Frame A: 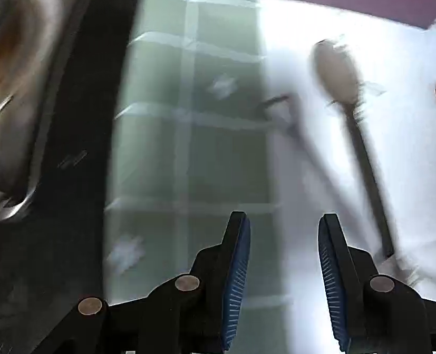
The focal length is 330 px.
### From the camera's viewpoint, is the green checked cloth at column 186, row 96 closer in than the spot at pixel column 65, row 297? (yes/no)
no

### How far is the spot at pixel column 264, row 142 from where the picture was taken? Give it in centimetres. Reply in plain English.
17.5 centimeters or so.

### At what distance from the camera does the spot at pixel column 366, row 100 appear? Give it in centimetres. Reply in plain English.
I'd estimate 19.2 centimeters.

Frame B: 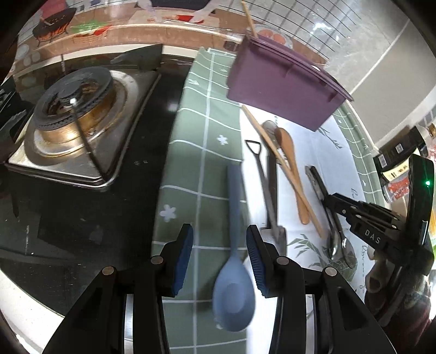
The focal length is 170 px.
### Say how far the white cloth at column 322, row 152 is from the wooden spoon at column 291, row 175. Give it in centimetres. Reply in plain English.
They're about 11.8 centimeters apart.

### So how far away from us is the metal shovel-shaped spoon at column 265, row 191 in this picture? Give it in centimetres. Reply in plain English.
I'd estimate 17.8 centimeters.

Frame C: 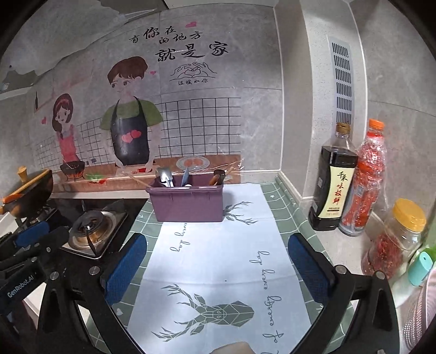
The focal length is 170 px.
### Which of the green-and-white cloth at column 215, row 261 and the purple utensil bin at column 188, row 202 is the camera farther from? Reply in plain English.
The purple utensil bin is further away.

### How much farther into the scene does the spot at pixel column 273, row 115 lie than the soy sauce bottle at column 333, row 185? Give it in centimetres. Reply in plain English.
My estimate is 19.6 centimeters.

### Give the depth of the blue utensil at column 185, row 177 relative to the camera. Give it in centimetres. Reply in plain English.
The depth is 43.2 centimeters.

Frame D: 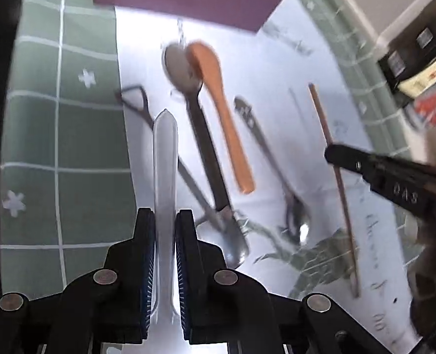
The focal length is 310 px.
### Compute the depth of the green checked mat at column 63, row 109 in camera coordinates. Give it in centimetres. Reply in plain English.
Depth: 17.7 centimeters.

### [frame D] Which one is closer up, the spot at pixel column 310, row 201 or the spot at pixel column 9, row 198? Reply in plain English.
Closer: the spot at pixel column 9, row 198

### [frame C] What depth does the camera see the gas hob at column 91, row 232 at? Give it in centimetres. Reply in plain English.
It's about 34.0 centimeters away.

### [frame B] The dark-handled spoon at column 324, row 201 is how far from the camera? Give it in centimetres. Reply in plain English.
The dark-handled spoon at column 324, row 201 sits about 19.8 centimeters away.

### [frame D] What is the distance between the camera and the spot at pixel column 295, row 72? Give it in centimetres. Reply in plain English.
I'd say 32.3 centimeters.

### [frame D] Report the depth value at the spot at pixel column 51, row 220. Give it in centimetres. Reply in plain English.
About 15.3 centimeters.

